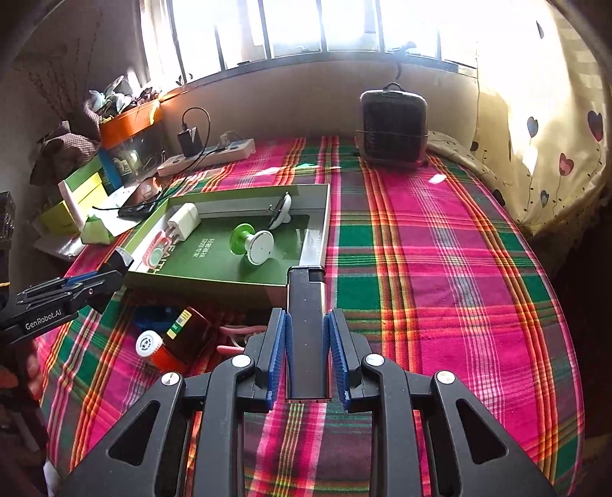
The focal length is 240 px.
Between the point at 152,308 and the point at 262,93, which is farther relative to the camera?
the point at 262,93

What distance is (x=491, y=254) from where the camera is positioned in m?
0.205

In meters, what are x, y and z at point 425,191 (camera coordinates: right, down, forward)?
(0.177, -0.095, 0.303)

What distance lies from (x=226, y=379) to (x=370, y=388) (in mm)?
49

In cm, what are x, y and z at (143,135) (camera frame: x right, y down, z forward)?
(-48.3, -36.2, 51.4)

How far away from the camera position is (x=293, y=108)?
50.9 cm

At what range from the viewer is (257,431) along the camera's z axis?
0.125 m

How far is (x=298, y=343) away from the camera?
0.106 m

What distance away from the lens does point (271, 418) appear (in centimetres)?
13.1

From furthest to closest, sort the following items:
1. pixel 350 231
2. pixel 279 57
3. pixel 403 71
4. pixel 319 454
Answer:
pixel 279 57
pixel 403 71
pixel 350 231
pixel 319 454

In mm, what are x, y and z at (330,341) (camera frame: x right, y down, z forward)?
(12, 39, 104)

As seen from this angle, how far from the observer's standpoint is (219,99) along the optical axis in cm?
51.8

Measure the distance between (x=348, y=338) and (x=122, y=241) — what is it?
1.311 ft

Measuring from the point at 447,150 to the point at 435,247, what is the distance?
1.016ft

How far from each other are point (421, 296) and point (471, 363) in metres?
0.075

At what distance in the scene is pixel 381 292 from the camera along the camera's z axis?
19.4cm

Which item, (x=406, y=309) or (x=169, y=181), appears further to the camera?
(x=169, y=181)

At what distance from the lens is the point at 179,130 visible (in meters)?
0.593

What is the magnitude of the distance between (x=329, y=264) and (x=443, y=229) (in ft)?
0.483

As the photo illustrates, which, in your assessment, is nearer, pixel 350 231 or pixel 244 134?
pixel 350 231

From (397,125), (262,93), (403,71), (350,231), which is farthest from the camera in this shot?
(262,93)

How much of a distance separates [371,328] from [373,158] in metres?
0.298

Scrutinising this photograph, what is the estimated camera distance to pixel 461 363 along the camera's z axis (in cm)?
13.6
